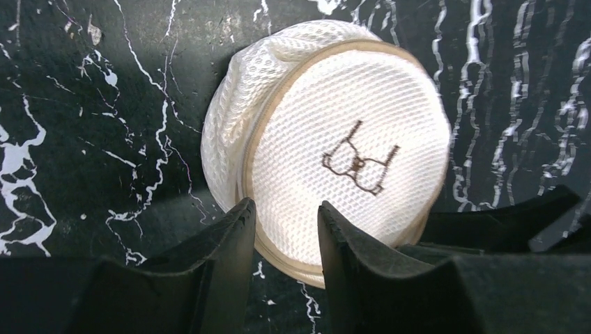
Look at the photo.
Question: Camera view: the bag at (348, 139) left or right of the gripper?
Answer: right

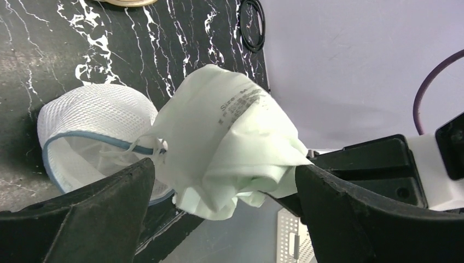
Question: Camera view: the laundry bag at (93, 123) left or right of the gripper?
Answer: left

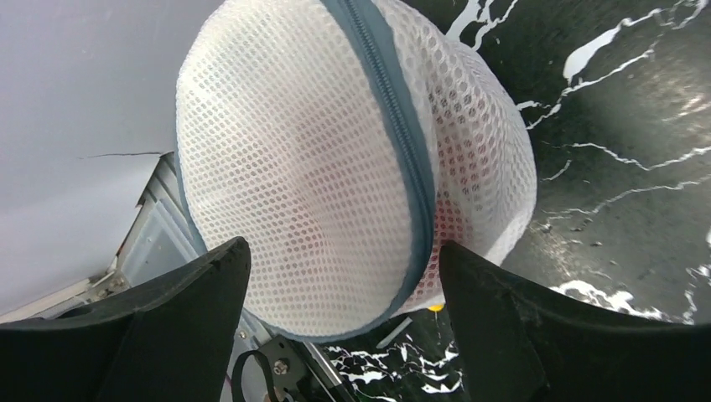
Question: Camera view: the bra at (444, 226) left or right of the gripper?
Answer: right

